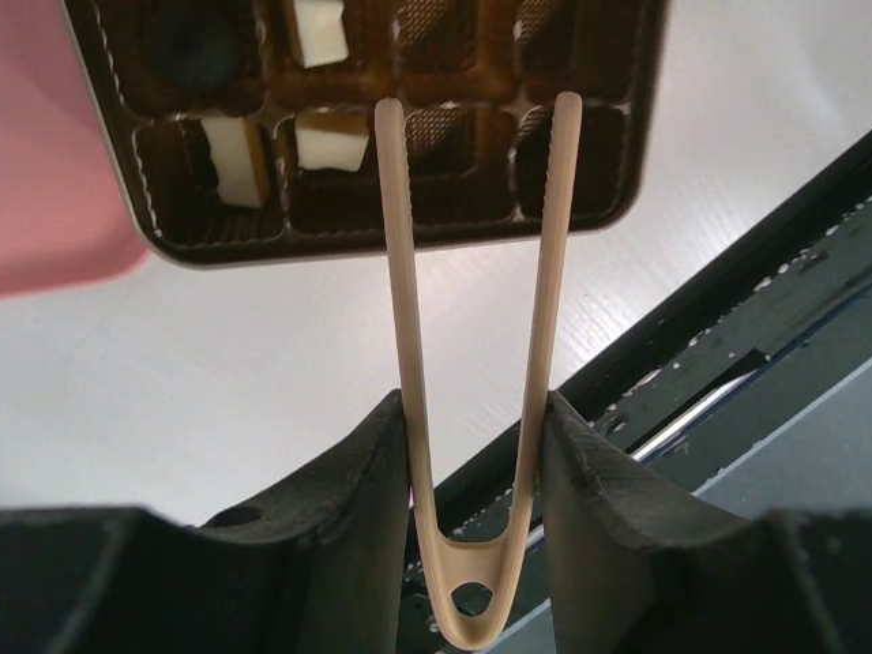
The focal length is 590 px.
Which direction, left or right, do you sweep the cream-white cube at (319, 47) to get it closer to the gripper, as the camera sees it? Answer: right
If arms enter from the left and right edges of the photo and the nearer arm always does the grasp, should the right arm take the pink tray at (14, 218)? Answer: no
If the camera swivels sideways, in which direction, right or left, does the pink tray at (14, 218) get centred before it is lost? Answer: left
